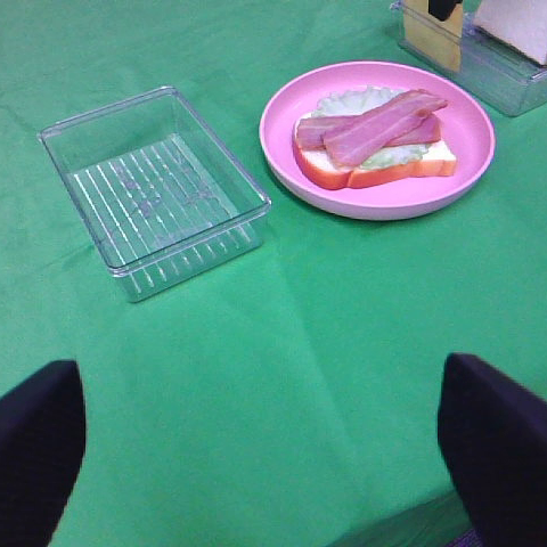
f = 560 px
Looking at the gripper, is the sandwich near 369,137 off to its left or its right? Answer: Right for the sandwich near 369,137.
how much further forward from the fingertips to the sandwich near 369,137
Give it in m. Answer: I'd say 0.406m.
